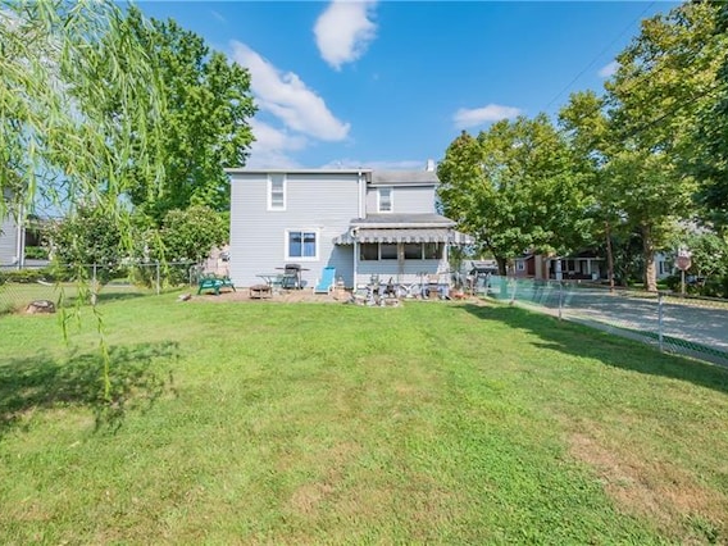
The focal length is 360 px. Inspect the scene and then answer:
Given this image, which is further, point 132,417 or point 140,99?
point 132,417

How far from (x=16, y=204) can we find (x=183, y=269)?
58.8 ft

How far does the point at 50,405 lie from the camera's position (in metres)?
4.03

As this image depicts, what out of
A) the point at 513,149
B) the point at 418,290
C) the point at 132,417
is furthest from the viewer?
the point at 513,149

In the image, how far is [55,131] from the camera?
2.05m

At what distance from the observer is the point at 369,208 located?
65.6 ft

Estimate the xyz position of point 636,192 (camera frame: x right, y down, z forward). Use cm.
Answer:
(1351, -400, 1802)

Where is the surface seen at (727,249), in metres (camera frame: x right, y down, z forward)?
(16.70, -1.10, 16.79)

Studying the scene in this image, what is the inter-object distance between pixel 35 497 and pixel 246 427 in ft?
5.28

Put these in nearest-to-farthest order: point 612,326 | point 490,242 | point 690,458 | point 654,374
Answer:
point 690,458 < point 654,374 < point 612,326 < point 490,242

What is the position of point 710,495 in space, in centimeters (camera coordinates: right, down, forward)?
(254, 163, 267)

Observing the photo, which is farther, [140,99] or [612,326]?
[612,326]

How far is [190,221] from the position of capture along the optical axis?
18989mm

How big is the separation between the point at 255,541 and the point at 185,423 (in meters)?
1.92

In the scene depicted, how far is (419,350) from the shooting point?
22.0 feet

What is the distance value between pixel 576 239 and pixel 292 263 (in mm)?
18168

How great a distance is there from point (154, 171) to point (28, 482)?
2.59 meters

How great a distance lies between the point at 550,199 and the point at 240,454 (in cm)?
2295

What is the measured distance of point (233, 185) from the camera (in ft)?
58.4

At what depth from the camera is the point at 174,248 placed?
1826cm

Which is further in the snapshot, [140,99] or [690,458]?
[690,458]

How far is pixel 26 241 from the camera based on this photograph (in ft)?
68.3

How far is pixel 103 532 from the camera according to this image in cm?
222
